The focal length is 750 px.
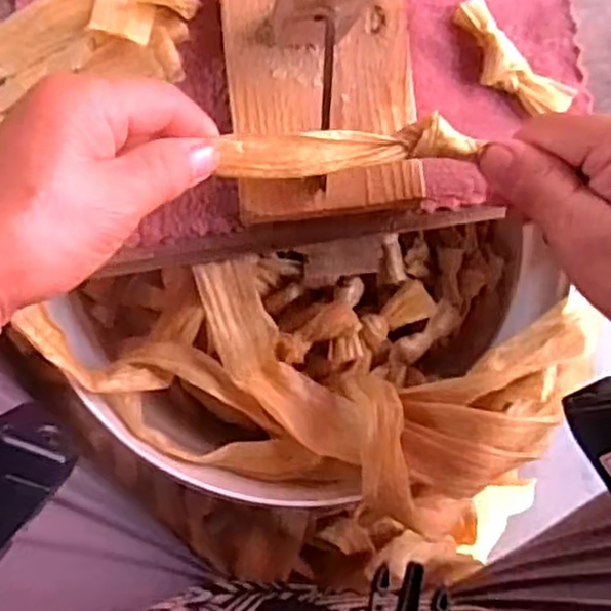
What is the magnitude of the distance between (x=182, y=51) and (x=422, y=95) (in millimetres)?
124

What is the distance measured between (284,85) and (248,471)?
0.209 m

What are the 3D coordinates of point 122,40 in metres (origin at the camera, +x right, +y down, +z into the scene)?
(-0.088, -0.127, 0.351)

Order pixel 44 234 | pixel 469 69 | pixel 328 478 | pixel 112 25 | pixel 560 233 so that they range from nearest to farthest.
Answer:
1. pixel 44 234
2. pixel 560 233
3. pixel 112 25
4. pixel 469 69
5. pixel 328 478

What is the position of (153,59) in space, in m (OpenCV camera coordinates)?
(-0.075, -0.121, 0.360)

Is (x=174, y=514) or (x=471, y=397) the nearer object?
(x=471, y=397)

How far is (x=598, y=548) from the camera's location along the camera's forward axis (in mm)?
413

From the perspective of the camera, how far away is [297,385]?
0.426m

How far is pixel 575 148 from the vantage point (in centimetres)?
29.5

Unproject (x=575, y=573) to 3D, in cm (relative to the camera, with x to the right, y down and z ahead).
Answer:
(14.4, 14.2, 42.0)

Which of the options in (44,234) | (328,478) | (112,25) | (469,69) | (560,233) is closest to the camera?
(44,234)

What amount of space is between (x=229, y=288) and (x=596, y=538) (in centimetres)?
23.6

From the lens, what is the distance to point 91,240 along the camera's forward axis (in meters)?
0.255

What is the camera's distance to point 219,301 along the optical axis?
394 millimetres

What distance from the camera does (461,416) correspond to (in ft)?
1.317

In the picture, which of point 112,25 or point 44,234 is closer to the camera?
point 44,234

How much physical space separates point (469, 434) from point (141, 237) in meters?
0.195

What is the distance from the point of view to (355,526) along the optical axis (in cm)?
46.3

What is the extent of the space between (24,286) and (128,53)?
16.0 cm

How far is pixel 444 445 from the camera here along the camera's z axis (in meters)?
0.400

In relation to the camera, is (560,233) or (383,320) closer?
(560,233)

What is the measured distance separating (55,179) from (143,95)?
0.052m

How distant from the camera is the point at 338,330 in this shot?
0.454m
